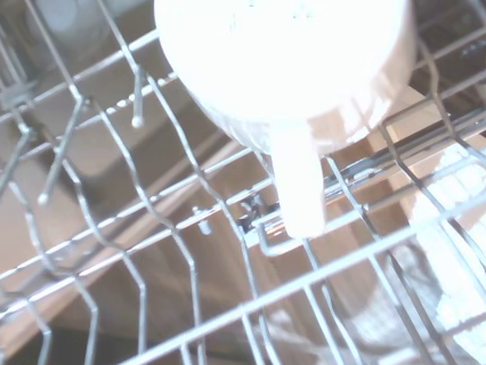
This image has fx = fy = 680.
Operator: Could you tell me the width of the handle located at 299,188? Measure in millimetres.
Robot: 18 mm
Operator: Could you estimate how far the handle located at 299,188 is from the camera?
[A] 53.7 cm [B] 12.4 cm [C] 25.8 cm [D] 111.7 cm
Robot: C
